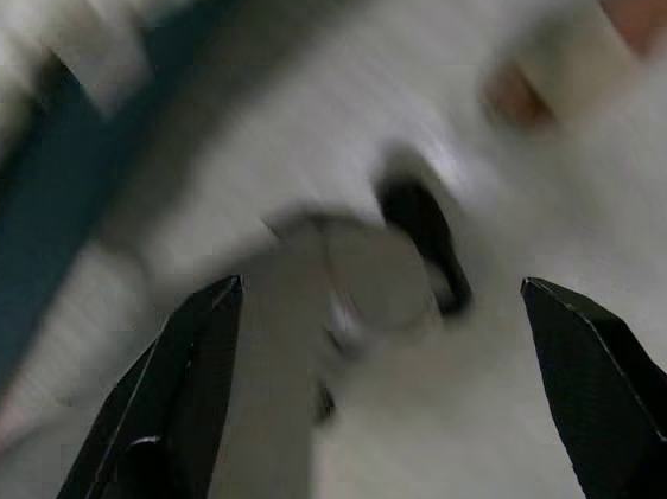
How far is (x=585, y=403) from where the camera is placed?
8.6 cm

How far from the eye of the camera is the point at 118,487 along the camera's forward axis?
0.214 feet

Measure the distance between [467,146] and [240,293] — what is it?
509 millimetres

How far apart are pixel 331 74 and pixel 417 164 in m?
0.153

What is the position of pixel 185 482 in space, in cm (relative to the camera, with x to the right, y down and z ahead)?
(-2.3, 3.6, 7.5)

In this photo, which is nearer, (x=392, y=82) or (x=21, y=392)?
(x=392, y=82)

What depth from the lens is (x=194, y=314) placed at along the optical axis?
0.303ft

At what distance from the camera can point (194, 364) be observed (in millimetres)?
80

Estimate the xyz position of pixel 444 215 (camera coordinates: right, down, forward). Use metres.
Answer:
(0.137, -0.043, 0.589)

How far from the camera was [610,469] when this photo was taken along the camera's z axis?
79 millimetres

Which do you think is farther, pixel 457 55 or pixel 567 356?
pixel 457 55

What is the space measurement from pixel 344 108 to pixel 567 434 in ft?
1.748

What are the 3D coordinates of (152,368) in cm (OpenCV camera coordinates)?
(-2.9, 1.9, 7.9)

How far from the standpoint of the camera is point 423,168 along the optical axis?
1.908 ft

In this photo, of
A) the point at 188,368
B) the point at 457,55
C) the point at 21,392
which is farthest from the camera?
the point at 21,392

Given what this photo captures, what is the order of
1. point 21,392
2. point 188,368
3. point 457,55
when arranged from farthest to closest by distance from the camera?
1. point 21,392
2. point 457,55
3. point 188,368

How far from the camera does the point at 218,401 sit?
0.092 metres

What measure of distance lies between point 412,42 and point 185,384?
56.7 centimetres

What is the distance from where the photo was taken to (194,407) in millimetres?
78

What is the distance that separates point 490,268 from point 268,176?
302 millimetres

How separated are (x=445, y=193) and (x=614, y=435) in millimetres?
525

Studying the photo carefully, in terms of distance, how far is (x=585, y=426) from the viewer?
0.281 ft

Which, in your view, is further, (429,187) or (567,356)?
(429,187)
